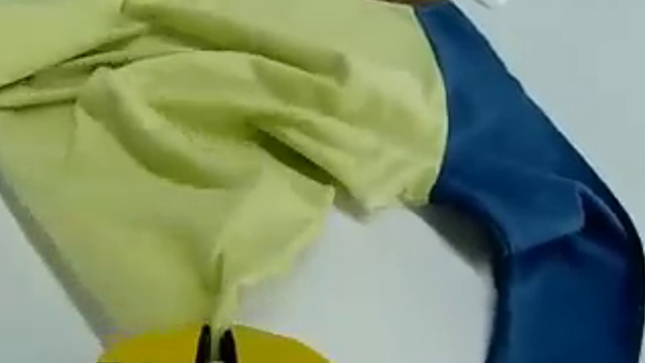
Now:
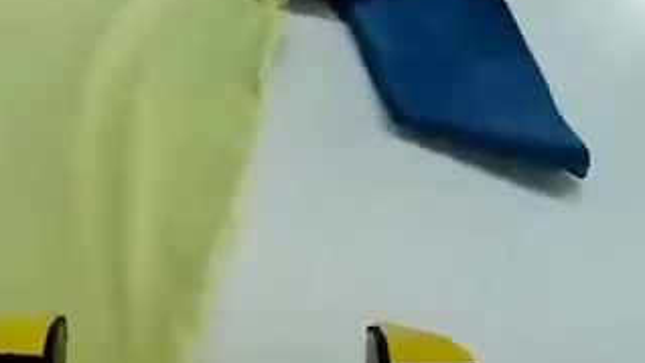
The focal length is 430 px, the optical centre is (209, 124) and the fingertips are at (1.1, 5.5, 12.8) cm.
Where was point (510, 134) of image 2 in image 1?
out of view
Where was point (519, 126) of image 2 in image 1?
out of view
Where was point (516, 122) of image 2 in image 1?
out of view
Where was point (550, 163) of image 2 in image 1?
out of view
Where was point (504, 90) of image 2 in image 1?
out of view
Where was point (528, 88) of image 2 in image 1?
out of view
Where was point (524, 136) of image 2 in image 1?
out of view
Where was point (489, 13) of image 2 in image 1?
[621, 341]
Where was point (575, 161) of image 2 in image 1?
out of view
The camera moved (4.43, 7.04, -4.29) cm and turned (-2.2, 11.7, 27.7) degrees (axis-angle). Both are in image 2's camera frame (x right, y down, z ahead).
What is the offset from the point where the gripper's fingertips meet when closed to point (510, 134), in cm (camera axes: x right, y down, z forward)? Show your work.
Same point in image 1: out of view, so can't triangulate
Depth by eye: about 16.4 cm
Right of the camera: about 13.9 cm
Down from the camera: about 0.5 cm
Offset = (right, down, depth) - fingertips = (13.9, 0.5, 16.4) - (1.1, 5.5, 12.8) = (12.8, -5.0, 3.6) cm
Is that point where the fingertips would close? no
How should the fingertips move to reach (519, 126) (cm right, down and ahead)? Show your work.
Same point in image 1: out of view, so can't triangulate
Depth by eye: about 16.5 cm
Right of the camera: about 14.7 cm
Down from the camera: about 0.1 cm
Offset = (right, down, depth) - fingertips = (14.7, 0.1, 16.5) - (1.1, 5.5, 12.8) = (13.6, -5.4, 3.7) cm
Is that point where the fingertips would close? no
